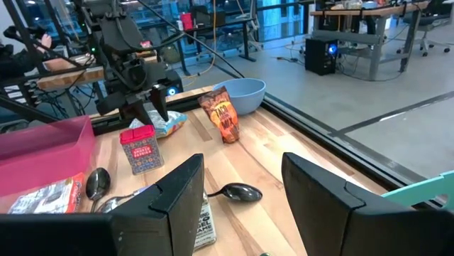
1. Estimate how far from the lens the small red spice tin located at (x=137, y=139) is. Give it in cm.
44.0 cm
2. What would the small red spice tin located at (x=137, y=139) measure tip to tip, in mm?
88 mm
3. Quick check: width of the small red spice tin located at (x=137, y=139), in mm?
60 mm
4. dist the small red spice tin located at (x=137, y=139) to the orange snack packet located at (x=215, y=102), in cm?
17.7 cm
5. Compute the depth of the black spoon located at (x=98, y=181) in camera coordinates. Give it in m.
0.426 m
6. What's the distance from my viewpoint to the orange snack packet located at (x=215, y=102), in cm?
51.0 cm
